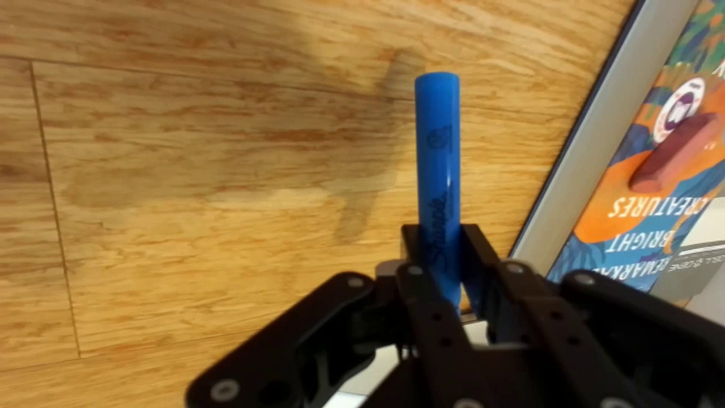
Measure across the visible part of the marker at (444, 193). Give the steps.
Actual size ≈ 1.6 cm
Opposite edges: (418, 194), (460, 193)
Size in the image = √((460 - 418)² + (194 - 193)²) = 42 px
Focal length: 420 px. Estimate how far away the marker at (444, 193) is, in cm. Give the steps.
Depth = focal length × actual size / size in the image = 420 × 1.6 / 42 = 16.0 cm
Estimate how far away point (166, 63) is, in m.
0.145
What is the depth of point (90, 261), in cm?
17.1
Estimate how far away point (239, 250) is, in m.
0.197
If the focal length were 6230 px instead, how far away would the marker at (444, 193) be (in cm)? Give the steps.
Depth = focal length × actual size / size in the image = 6230 × 1.6 / 42 = 237.3 cm
